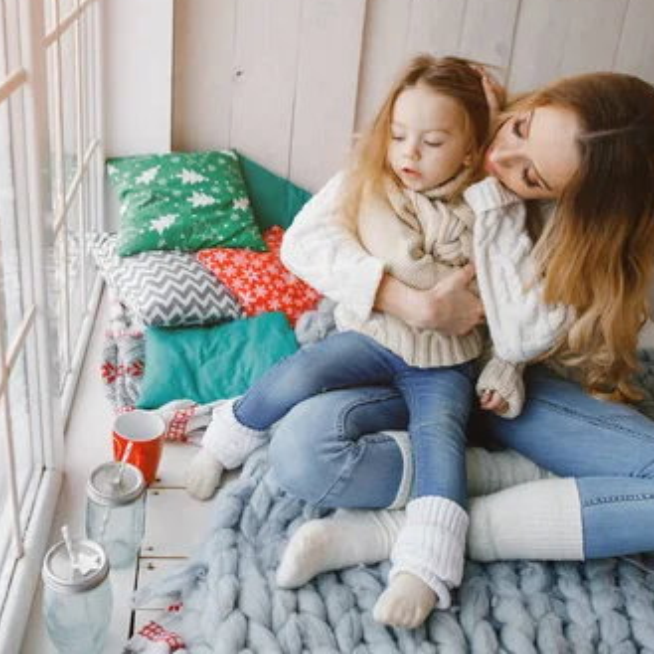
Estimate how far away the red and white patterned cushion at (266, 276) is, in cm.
192.7
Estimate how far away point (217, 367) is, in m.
1.73
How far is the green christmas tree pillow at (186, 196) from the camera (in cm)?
205.9
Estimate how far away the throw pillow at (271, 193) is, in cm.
224.8
